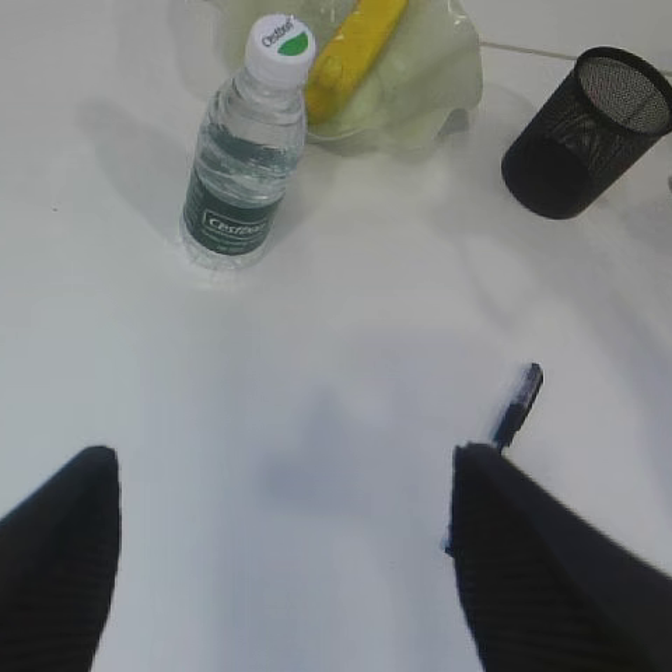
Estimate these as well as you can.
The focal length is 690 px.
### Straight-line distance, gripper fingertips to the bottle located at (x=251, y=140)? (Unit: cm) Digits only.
26.6

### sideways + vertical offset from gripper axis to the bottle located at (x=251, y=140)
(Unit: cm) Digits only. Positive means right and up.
(-1.6, 2.8)

